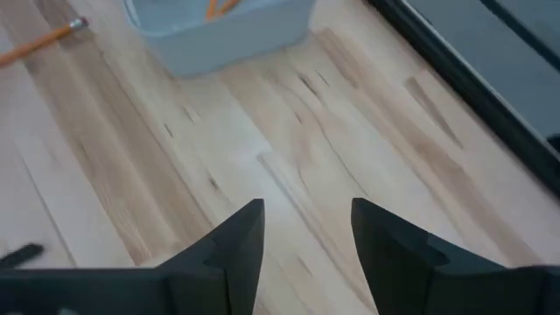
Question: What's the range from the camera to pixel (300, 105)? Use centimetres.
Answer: 32.9

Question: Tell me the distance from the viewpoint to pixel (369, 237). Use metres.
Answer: 0.089

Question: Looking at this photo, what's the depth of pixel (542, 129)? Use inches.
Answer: 12.7

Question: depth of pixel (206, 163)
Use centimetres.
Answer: 30.2

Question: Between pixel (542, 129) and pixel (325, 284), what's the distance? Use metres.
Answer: 0.303

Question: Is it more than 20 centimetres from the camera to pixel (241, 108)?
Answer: yes

